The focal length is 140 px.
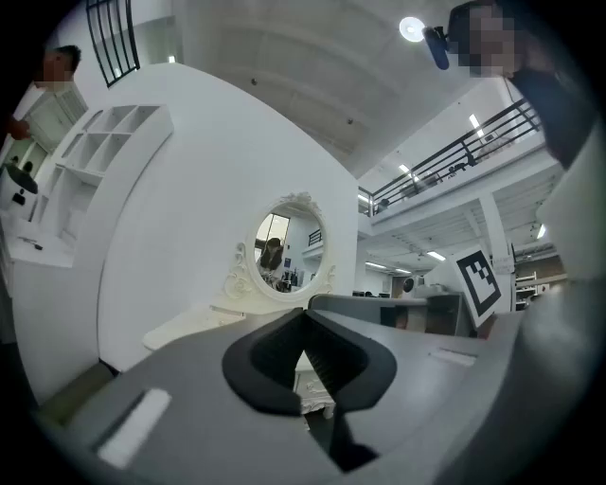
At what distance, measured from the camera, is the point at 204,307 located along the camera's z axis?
650 millimetres

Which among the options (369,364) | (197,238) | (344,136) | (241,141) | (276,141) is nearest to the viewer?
(369,364)

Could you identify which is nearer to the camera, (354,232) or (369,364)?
(369,364)

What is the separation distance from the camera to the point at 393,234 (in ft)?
11.308

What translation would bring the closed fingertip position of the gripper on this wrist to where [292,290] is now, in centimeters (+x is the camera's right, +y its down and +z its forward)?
(-7.2, 24.8, 74.7)

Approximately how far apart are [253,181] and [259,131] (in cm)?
56.7

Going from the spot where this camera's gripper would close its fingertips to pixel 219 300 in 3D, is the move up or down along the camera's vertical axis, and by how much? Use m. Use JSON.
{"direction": "down", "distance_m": 0.258}

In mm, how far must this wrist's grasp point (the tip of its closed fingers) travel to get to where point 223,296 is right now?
745

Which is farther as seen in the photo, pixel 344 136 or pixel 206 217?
pixel 344 136

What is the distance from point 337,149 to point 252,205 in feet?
16.225

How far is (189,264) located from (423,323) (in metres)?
0.937

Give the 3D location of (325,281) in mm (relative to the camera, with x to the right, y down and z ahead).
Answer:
(148, 260, 898)

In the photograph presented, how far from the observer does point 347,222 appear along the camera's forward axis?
113.0 centimetres

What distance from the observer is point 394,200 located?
3291mm

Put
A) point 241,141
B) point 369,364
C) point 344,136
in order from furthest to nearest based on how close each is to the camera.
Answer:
point 344,136 → point 241,141 → point 369,364

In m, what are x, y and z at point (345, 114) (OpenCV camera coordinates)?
(1.291, -3.874, 3.366)

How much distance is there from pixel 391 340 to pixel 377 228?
413.1 centimetres

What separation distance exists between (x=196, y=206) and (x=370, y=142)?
503.5 cm

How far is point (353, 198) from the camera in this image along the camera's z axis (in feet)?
4.059

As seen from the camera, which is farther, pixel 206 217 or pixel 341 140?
pixel 341 140

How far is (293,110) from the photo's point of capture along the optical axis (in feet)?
11.342

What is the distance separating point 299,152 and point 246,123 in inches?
22.02

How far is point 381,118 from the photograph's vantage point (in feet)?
10.053

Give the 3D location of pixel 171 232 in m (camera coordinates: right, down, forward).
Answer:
(-0.764, -0.055, 0.662)

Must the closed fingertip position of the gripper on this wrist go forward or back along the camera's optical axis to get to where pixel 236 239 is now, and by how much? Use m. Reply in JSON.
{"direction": "forward", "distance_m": 0.690}

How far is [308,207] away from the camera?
3.198 ft

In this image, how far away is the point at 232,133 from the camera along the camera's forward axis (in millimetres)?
942
